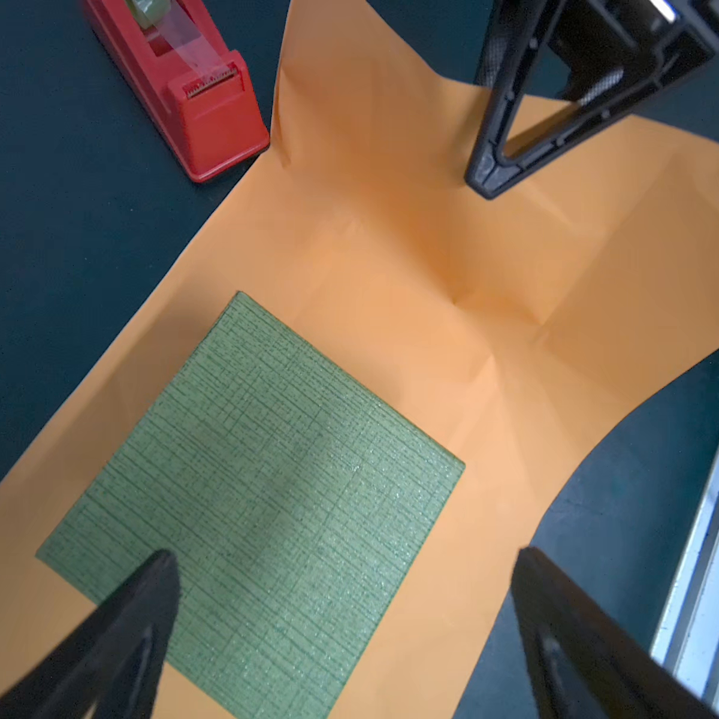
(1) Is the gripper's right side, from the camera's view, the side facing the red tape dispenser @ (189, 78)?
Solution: no
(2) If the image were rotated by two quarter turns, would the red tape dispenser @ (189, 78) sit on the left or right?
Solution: right
